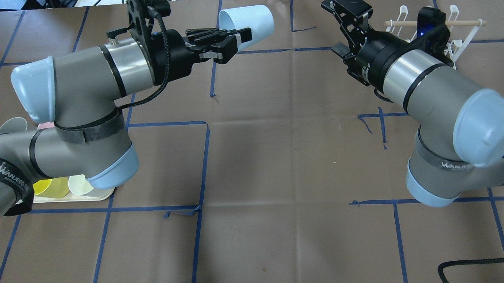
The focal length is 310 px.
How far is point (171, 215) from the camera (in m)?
0.79
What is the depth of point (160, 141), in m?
0.88
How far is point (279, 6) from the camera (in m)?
1.05
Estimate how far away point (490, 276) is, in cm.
69.9
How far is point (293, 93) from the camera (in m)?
0.92
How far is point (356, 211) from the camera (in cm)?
77.3
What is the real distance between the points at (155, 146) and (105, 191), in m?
0.16
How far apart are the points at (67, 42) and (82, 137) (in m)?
0.84
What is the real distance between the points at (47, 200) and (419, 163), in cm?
90.6
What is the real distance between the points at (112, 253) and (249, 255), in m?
0.34
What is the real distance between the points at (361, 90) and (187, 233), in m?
0.61
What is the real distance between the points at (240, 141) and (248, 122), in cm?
6.0
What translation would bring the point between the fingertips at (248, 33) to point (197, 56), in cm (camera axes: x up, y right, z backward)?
-5.8, -6.6, 8.3
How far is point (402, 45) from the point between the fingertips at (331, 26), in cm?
16.4
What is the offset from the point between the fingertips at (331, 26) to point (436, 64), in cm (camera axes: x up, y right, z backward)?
-9.9, 10.3, 16.8
